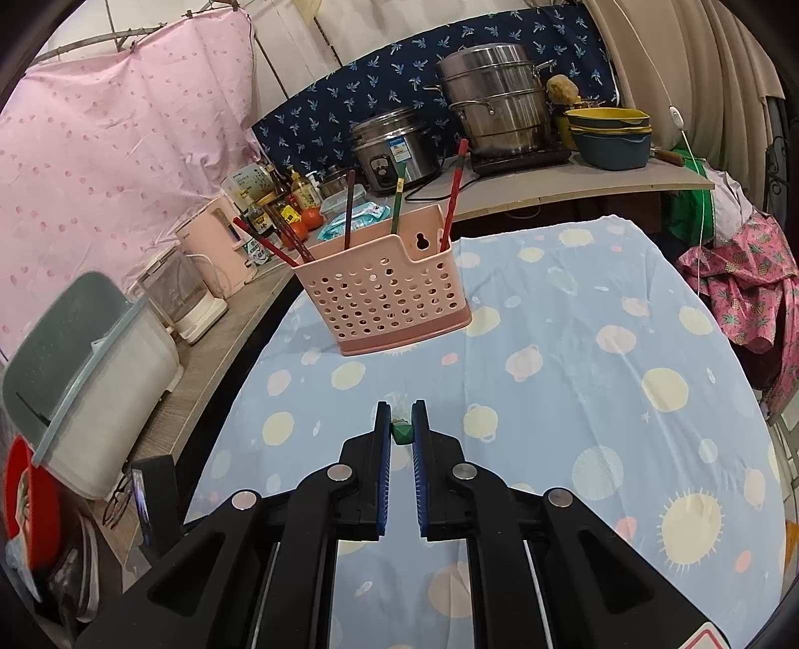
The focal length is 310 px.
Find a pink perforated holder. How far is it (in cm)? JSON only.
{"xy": [389, 291], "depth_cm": 35.5}
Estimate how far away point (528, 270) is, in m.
0.419
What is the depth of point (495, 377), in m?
0.310
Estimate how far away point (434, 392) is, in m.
0.325
